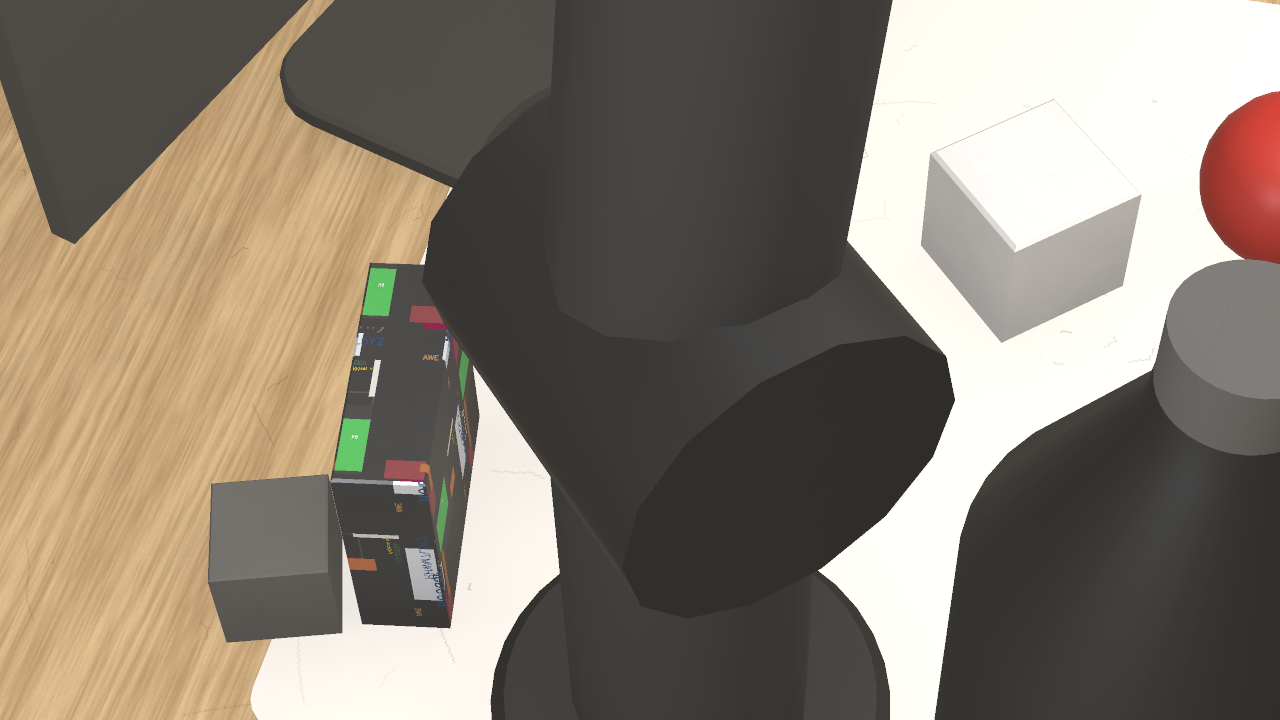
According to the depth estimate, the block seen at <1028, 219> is 30 inches from the camera.
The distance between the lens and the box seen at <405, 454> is 27 inches.
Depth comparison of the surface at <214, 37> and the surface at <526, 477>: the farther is the surface at <526, 477>.
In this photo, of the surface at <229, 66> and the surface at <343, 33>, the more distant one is the surface at <343, 33>.
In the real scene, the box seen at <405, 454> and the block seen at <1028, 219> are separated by 9 inches, point to point.
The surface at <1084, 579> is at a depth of 17 inches.
